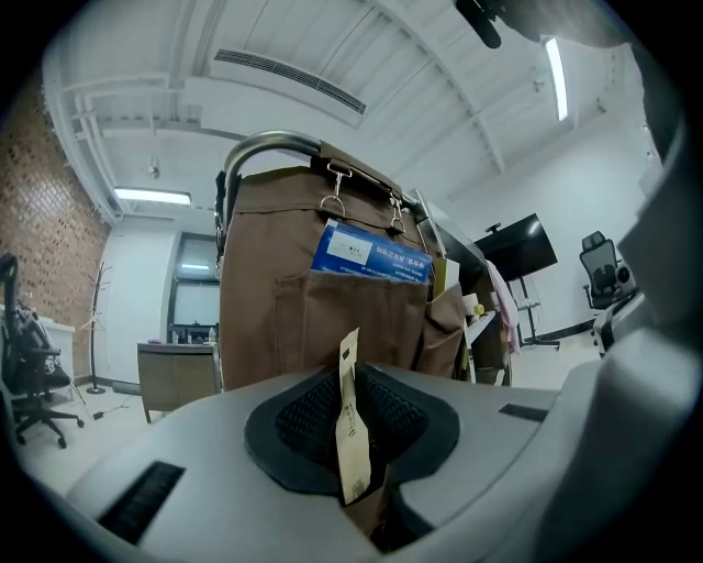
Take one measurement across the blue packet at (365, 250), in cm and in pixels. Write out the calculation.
True size: about 9.5 cm
Edge pixels: (318, 244), (430, 259)
Size in pixels = sqrt((430 - 318)^2 + (259 - 244)^2) = 113 px
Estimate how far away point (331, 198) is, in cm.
16.7
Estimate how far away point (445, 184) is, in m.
2.76
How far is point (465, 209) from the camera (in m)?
2.93
